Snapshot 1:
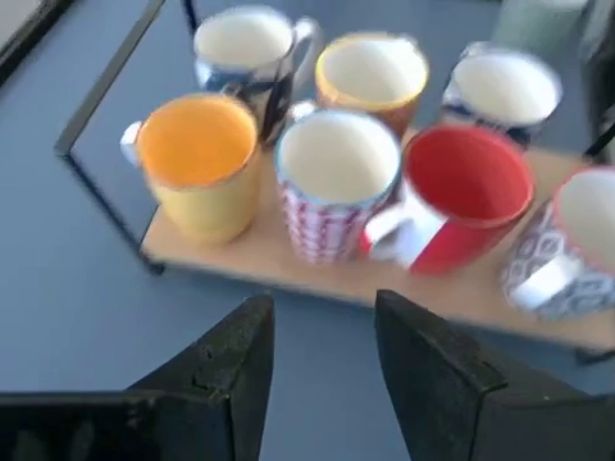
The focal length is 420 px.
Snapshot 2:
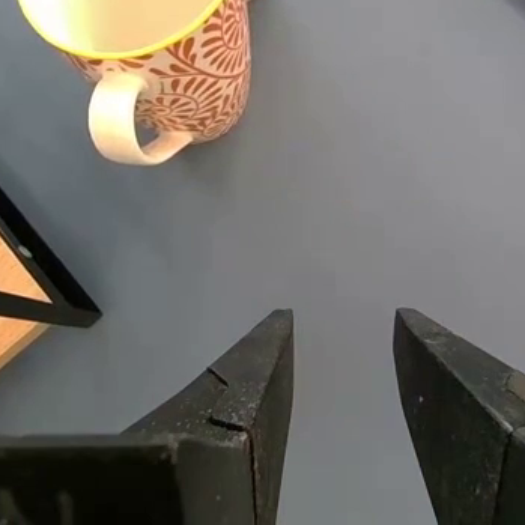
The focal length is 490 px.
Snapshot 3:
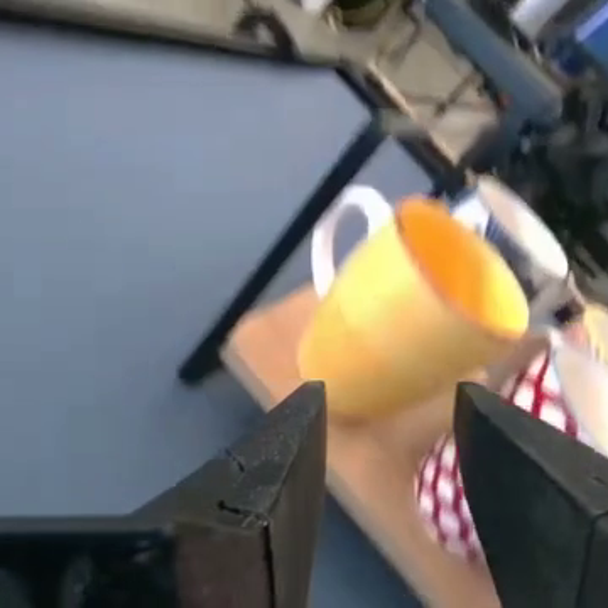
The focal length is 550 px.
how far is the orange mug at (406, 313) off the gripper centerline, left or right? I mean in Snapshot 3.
16mm right
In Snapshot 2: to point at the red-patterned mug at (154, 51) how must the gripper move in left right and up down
67mm left; 63mm up
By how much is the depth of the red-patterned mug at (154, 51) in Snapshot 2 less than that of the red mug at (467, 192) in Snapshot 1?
132mm
